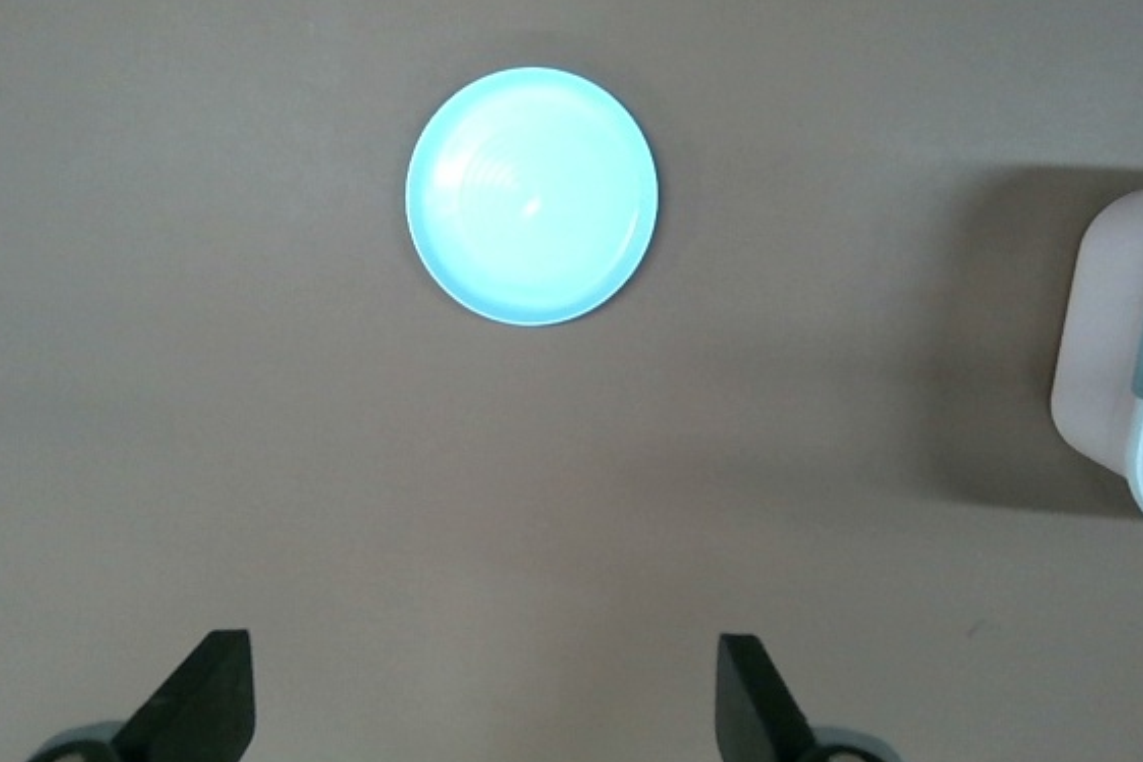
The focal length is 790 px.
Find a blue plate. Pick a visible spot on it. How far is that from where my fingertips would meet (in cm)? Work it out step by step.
Where the fingertips would meet: pixel (484, 676), depth ≈ 16.4 cm
Blue plate: pixel (530, 184), depth ≈ 59.1 cm
Ahead = object depth − fingertip depth = 59.1 − 16.4 = 42.7 cm
Right of the fingertips ≈ 0.8 cm
Down from the fingertips ≈ -20.7 cm
Total distance = √(ahead² + right² + down²) = √(42.7² + 0.8² + (-20.7)²) = 47.5 cm
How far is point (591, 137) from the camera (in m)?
0.58
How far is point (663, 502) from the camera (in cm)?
63.2
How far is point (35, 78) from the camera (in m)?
0.61
